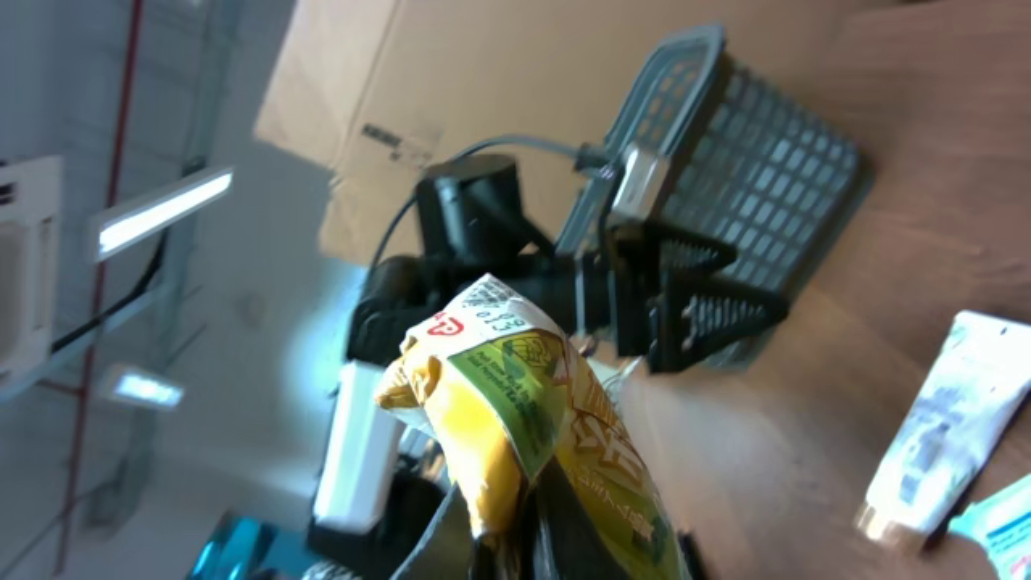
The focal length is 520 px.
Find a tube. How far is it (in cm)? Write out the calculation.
Pixel: (972, 393)
Opposite edges: (891, 546), (1008, 320)
Span in the image = √((1008 − 891)² + (546 − 320)²) = 254 px
Physical span ≈ 21.0 cm
Depth = focal length × physical span ÷ span in the image = 520 × 21.0 ÷ 254 = 43.0 cm
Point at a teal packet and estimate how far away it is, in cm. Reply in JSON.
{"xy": [993, 522], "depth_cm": 37.2}
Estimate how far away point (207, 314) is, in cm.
410.7
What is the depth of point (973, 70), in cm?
57.2
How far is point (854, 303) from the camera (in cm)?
60.2
